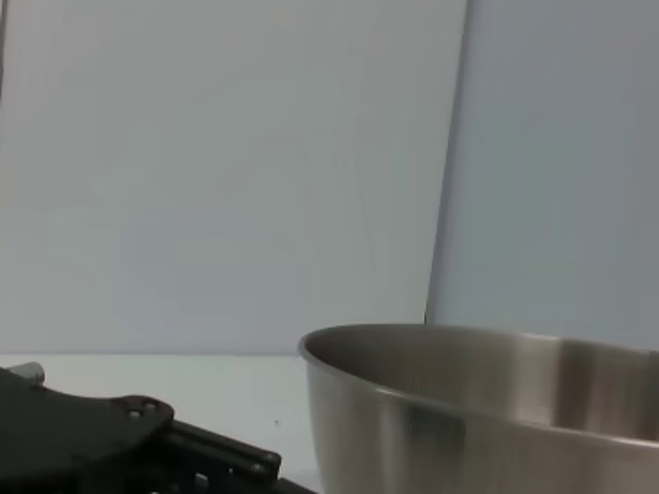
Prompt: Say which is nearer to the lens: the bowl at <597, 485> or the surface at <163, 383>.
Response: The bowl at <597, 485>.

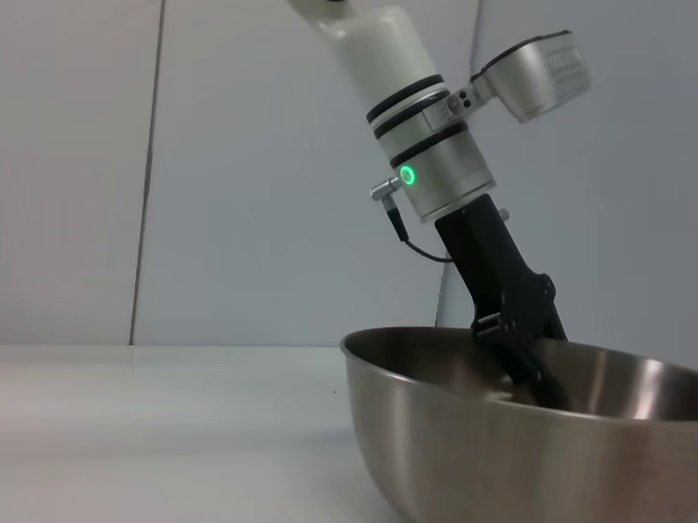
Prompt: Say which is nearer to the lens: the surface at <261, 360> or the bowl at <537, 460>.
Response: The bowl at <537, 460>.

